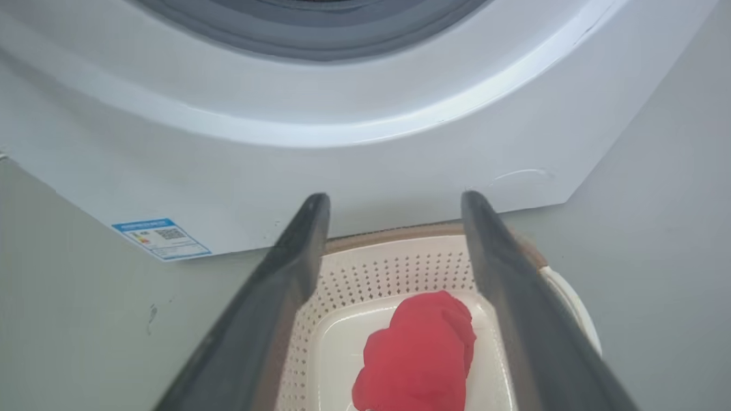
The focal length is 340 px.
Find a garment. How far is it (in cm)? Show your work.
Pixel: (416, 363)
Endpoints: (363, 357), (468, 375)
Span in pixels = sqrt((468 - 363)^2 + (375 - 357)^2) = 107 px
True span ≈ 11.3 cm
Distance = focal length * true span / span in pixels = 340 * 11.3 / 107 = 35.9 cm
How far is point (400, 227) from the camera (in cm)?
49.1
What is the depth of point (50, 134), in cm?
26.4
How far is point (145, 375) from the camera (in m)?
0.42
